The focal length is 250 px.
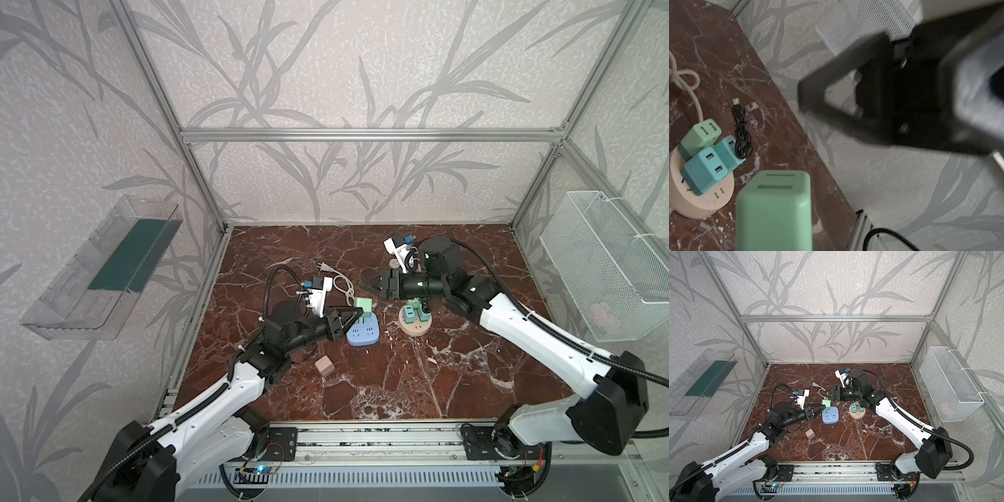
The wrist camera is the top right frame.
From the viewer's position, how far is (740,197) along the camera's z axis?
3.12 inches

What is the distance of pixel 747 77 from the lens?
616mm

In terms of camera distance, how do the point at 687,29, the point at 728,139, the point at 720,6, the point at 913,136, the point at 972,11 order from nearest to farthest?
the point at 972,11 → the point at 913,136 → the point at 728,139 → the point at 687,29 → the point at 720,6

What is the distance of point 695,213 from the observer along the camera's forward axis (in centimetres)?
28.5

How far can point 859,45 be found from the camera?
143 mm

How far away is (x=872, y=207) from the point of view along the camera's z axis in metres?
0.783

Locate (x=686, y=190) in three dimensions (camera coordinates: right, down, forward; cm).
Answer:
(-18.3, 7.4, 27.4)

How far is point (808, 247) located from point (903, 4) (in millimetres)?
724

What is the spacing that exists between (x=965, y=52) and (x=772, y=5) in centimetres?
80.9

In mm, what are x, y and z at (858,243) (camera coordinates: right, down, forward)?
(47, 275, 654)

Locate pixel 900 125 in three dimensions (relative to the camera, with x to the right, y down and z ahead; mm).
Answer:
(37, 0, 168)

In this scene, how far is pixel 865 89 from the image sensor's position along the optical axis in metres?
0.163

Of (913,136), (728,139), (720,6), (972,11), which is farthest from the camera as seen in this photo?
(720,6)

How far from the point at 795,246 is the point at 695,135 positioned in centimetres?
25.6

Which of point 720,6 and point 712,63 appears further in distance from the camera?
point 720,6

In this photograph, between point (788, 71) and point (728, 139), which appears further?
point (788, 71)

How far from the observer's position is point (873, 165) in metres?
0.767

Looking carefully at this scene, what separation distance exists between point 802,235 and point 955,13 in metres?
0.127

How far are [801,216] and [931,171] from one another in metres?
0.710

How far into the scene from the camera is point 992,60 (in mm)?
83

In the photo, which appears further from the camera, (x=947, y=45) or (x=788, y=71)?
(x=788, y=71)

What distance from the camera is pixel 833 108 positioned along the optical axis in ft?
0.420

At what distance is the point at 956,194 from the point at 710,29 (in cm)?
74.8
